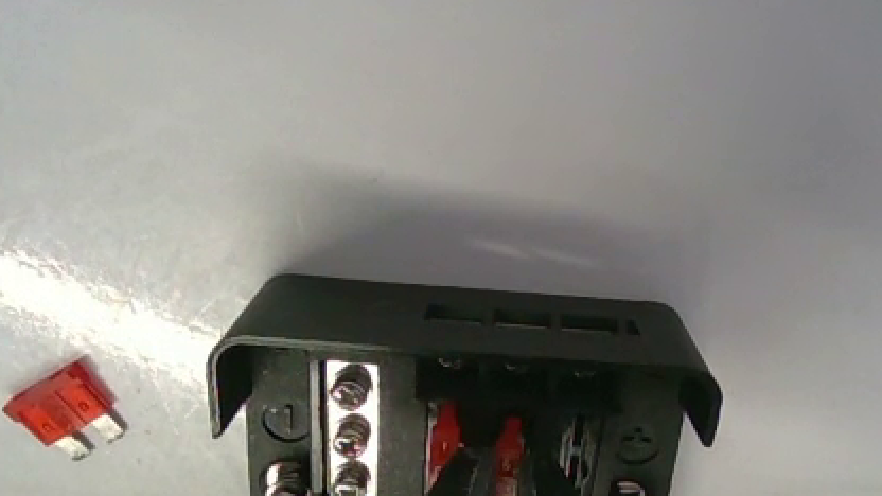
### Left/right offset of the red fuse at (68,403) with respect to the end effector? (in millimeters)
Left by 90 millimeters.

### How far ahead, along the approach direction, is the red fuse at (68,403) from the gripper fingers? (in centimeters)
Around 2.5 centimeters.

